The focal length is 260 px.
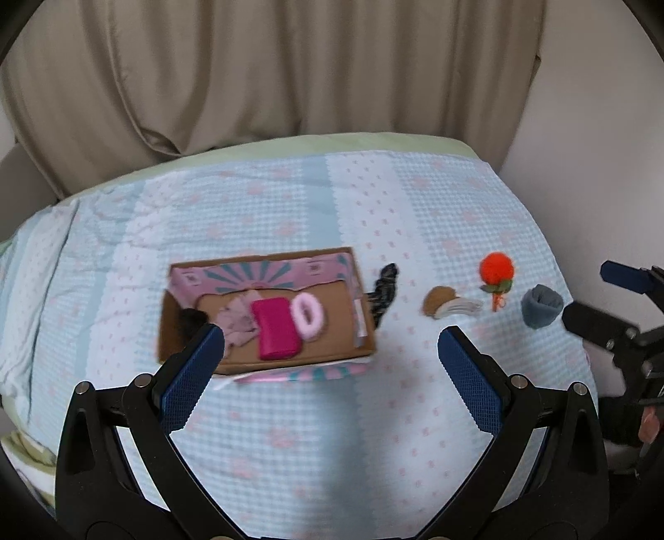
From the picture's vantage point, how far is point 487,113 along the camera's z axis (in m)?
0.655

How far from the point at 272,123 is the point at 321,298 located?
60.6 centimetres

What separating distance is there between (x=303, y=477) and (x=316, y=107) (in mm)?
940

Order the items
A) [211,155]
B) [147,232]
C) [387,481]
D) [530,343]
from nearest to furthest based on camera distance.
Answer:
[387,481], [530,343], [147,232], [211,155]

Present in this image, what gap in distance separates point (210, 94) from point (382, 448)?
3.204 feet

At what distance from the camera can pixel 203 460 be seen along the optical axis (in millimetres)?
301

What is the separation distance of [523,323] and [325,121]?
0.814 metres

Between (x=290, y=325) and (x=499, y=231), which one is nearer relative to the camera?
(x=290, y=325)

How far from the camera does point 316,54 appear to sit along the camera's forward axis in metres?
0.557

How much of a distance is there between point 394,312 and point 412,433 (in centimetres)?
22.9

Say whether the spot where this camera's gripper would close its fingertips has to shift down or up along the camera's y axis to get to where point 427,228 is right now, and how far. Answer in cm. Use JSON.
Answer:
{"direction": "up", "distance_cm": 12.0}

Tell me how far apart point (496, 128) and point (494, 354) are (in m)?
0.760

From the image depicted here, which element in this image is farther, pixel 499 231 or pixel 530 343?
pixel 499 231

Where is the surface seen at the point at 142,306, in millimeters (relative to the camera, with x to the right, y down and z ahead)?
(-432, 94, 454)

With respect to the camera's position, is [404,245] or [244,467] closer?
[244,467]

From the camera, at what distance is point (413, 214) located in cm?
59.7

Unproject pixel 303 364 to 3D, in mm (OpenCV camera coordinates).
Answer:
(-40, 131, 317)

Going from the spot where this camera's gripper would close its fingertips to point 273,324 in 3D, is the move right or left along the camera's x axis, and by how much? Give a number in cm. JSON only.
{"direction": "left", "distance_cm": 9.7}

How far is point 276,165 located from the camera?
2.260ft

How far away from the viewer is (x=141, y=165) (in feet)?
2.199

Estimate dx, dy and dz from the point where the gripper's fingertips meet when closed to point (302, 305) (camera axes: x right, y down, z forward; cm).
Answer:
(-5.3, 3.3, 29.4)

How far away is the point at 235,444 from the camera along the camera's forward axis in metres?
0.326

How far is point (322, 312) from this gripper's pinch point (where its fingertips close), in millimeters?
286

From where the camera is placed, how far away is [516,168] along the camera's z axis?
72.1 centimetres

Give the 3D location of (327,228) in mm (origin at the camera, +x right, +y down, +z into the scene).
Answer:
(-15, -81, 571)

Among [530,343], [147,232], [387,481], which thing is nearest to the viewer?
[387,481]

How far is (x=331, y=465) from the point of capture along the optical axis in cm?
31.5
